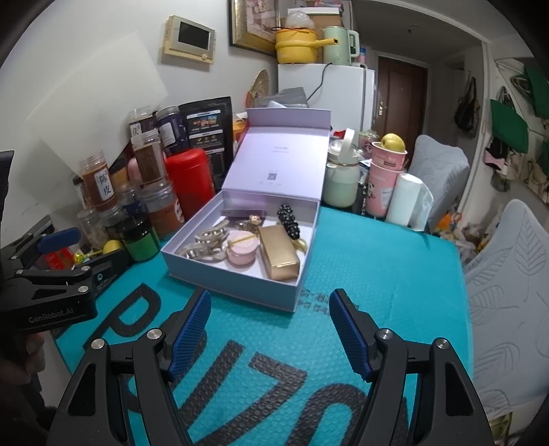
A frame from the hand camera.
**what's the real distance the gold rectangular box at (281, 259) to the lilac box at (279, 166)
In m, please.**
0.240 metres

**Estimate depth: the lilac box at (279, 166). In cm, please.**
45.8 centimetres

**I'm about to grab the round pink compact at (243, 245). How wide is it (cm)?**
4.8 centimetres

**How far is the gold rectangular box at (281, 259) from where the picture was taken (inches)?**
12.3 inches

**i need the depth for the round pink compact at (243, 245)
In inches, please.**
13.6 inches

